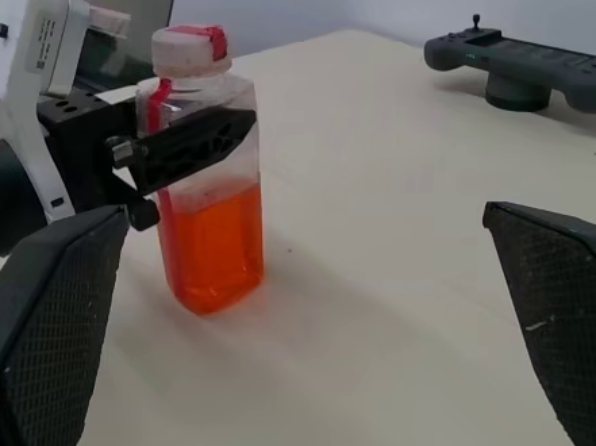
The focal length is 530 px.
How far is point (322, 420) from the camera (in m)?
0.246
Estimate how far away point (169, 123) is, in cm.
25.6
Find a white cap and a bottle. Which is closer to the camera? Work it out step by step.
White cap: at (187, 50), depth ~ 26.3 cm
Bottle: at (211, 238), depth ~ 30.1 cm
Depths: 26.3 < 30.1
Closer to the camera: white cap
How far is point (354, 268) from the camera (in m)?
0.344
